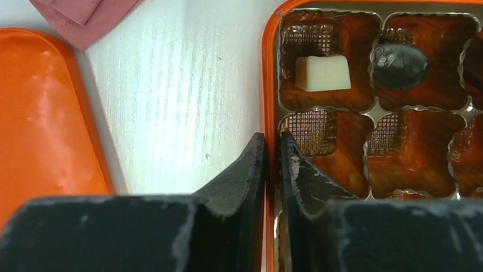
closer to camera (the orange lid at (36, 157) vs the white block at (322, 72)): the white block
